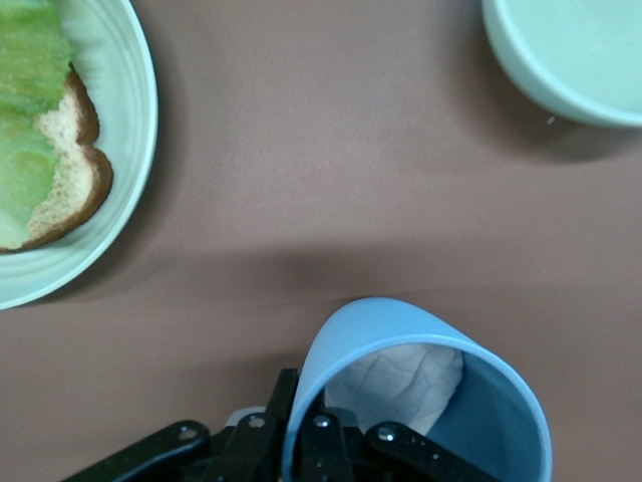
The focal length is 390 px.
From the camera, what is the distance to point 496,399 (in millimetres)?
149

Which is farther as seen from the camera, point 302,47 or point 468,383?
point 302,47

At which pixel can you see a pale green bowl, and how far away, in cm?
[572, 51], 18.9 cm

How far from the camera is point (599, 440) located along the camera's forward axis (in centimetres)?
21.7

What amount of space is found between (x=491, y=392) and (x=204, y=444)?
4.30 inches

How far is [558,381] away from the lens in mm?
214

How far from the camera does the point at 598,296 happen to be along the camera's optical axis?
0.689ft

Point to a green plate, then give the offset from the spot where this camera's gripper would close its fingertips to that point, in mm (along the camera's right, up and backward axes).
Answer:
(135, 131), offset (-86, 121, -33)

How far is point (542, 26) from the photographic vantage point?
0.613ft

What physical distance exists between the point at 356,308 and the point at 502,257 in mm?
87

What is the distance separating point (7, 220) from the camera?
152 mm

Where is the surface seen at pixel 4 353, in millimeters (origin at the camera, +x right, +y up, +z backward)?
(-179, -61, -216)

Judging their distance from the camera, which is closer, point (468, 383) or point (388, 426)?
point (388, 426)

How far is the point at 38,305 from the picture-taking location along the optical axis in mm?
214

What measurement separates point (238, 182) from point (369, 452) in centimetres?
14.7

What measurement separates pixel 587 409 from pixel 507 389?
0.123m

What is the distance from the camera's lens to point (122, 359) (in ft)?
0.708

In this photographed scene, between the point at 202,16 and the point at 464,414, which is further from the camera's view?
the point at 202,16

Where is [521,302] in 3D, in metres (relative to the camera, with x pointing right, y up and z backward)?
(0.107, -0.031, -0.211)
